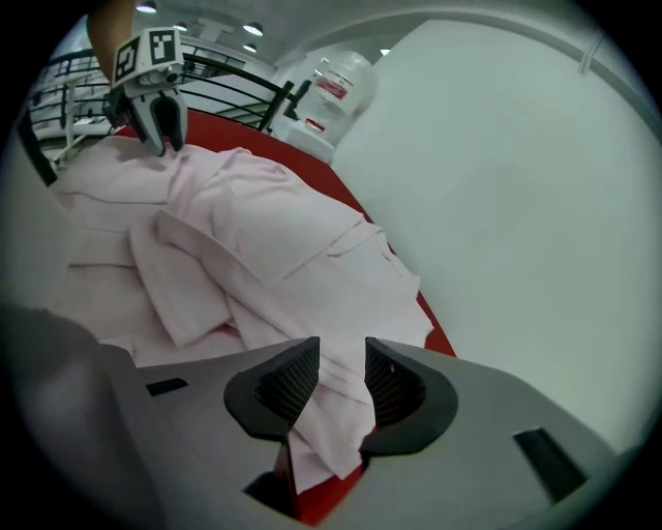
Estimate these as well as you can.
Checking the surface at [371, 379] against the surface at [341, 226], the one with less depth is the surface at [371, 379].
The segment joining the surface at [372, 311] and the surface at [341, 226] has a length of 8.4 inches.
In this image, the depth of the surface at [372, 311] is roughly 9.5 inches.
The image puts the surface at [429, 384] at a depth of 1.9 inches.
The surface at [213, 150] sits 9.7 inches from the camera.
The surface at [429, 384] and the surface at [213, 150] are 18.8 inches apart.
Of the surface at [479, 244] and the surface at [211, 312], the one nearer the lens is the surface at [211, 312].
